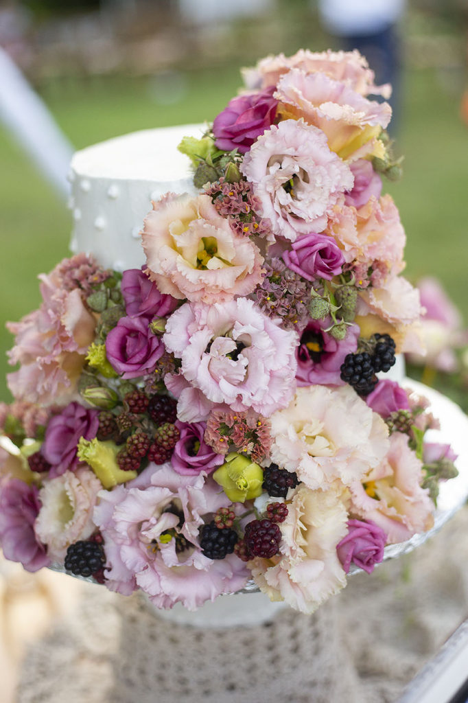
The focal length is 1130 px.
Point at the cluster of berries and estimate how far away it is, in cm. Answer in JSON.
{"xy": [369, 364], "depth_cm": 56.9}
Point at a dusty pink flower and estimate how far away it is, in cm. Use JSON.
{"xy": [320, 64], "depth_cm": 60.3}
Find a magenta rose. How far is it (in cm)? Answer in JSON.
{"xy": [68, 436], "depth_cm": 60.5}
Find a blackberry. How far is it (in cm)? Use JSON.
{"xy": [359, 373], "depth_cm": 56.9}
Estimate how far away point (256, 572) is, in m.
0.562
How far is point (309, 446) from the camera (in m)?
0.561
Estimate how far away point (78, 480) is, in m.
0.579
